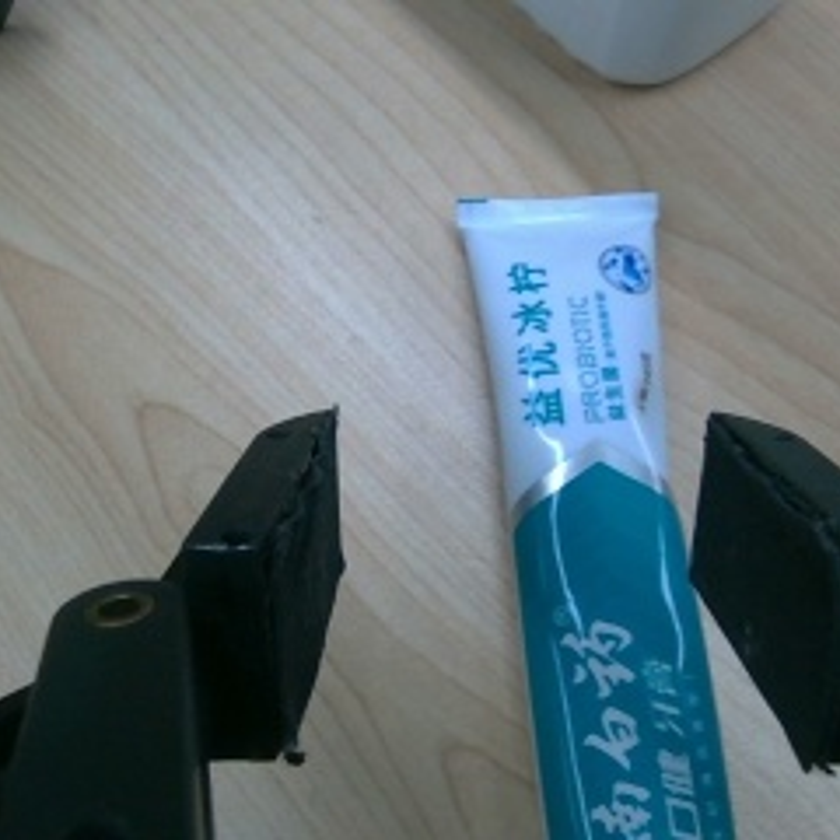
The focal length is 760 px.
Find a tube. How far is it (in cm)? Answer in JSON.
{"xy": [561, 253], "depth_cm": 16.8}
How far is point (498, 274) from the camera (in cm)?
16.7
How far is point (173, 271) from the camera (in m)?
0.179
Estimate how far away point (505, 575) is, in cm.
15.9
